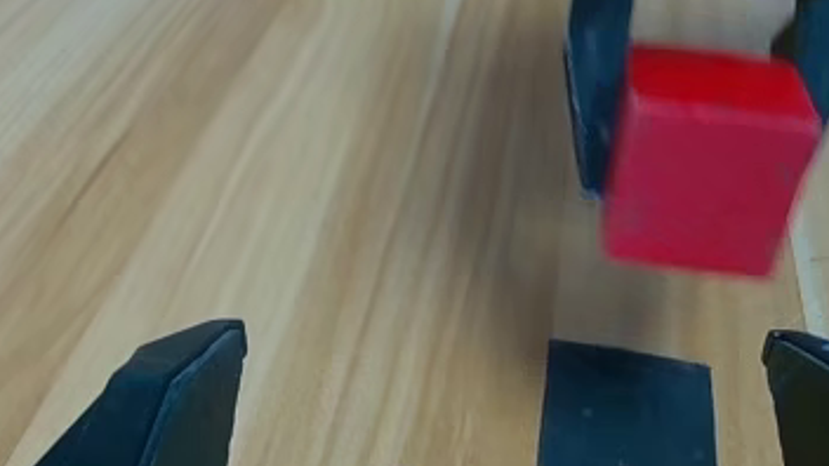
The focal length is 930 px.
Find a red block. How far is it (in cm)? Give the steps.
Pixel: (719, 130)
Opposite edges: (696, 269), (730, 55)
Span in pixels = √((730 - 696)² + (269 - 55)²) = 217 px
Real span ≈ 5.3 cm
Distance = focal length · real span / span in pixels = 930 · 5.3 / 217 = 22.7 cm
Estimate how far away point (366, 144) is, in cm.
36.9
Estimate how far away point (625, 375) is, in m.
0.290
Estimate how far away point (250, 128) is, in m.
0.372
